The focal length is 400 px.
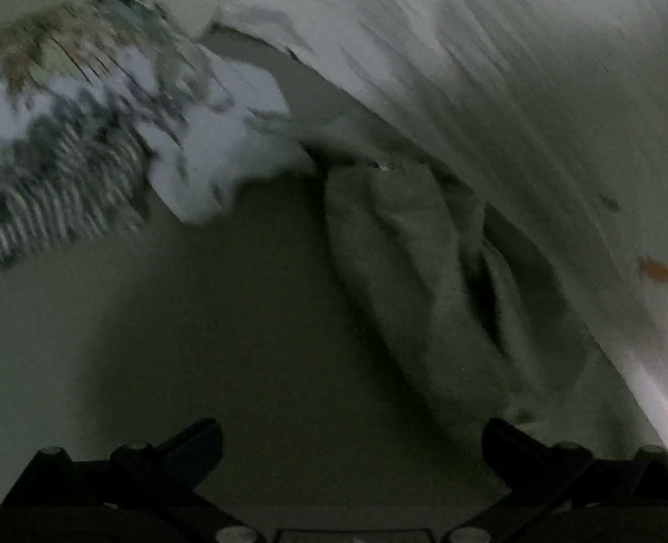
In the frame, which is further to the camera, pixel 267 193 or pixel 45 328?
pixel 267 193

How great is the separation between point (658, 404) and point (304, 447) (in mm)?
572

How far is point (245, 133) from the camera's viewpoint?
38.1 centimetres

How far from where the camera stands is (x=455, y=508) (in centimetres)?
27.6

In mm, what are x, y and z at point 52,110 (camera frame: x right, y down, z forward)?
(-223, -137, 240)

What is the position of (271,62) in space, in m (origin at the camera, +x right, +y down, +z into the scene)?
(-0.093, -0.311, 0.525)

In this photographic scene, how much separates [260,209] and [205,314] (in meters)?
0.12

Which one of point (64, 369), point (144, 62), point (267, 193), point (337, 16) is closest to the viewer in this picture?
point (64, 369)

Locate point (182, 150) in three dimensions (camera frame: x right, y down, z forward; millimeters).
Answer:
(-140, -115, 342)

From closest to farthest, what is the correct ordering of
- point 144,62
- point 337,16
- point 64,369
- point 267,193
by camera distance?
point 64,369 → point 144,62 → point 267,193 → point 337,16

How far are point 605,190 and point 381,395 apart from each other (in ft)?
1.18

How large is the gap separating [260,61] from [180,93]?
236 millimetres

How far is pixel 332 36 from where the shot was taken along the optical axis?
1.612 feet

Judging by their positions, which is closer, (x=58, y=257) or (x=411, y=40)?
(x=58, y=257)

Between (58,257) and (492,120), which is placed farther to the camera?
(492,120)

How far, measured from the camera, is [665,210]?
347 millimetres

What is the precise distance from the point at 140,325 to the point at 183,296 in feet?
0.13

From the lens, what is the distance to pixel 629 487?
0.197ft

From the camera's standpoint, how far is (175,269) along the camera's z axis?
0.973 ft

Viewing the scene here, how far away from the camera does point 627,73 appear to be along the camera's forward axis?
1.008 ft

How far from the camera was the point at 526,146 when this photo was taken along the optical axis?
0.43m

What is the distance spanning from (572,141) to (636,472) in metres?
0.43

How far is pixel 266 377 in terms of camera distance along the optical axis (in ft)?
0.92
